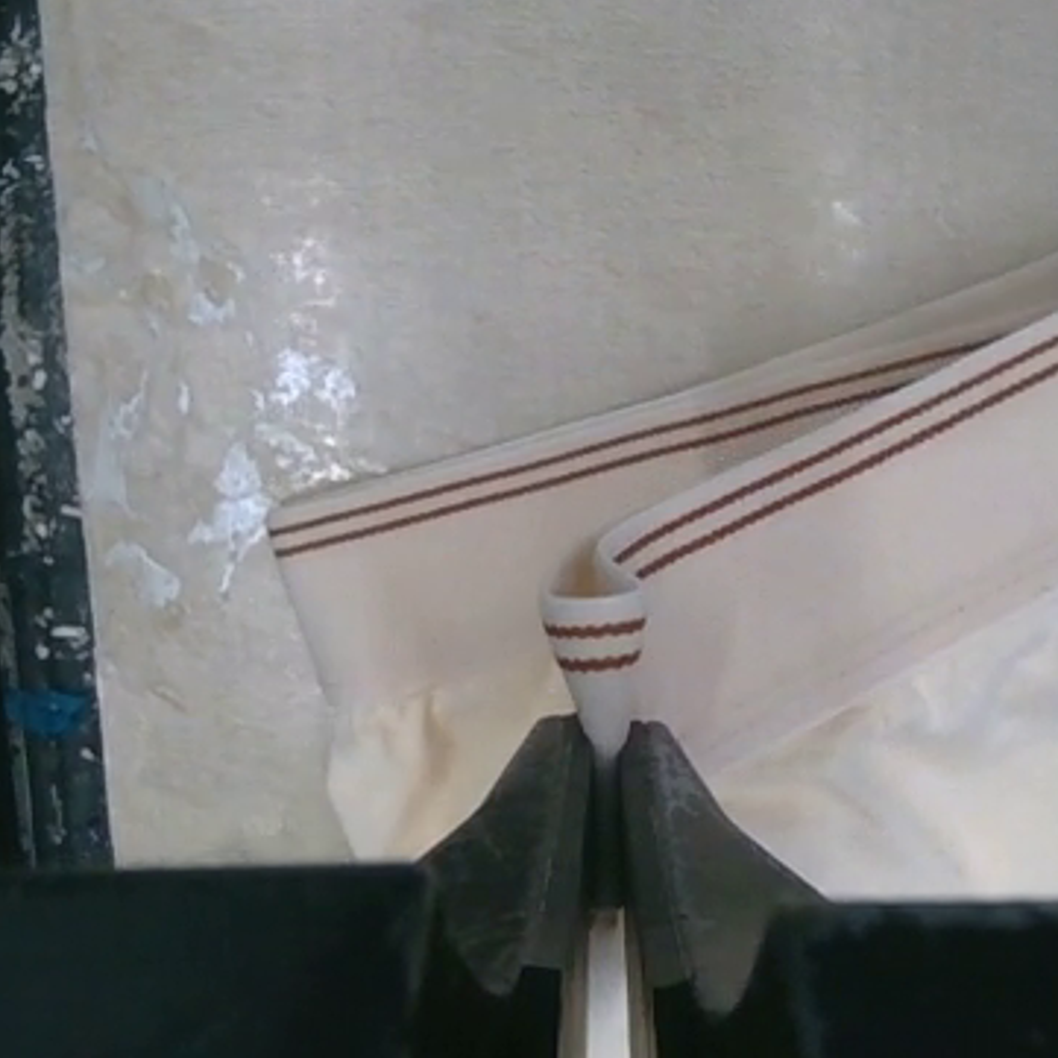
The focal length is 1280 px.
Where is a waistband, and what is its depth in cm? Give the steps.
Position in the image: (740, 543)
Edges: (757, 368), (863, 691)
Size in pixels = √((863 − 757)² + (691 − 368)²) = 340 px
Real size ≈ 5.3 cm
Depth = focal length × real size ÷ size in pixels = 1280 × 5.3 ÷ 340 = 20.0 cm
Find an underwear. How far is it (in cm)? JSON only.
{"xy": [948, 561], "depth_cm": 19.3}
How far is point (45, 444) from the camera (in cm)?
21.9
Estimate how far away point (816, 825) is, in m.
0.207
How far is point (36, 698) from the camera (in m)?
0.228
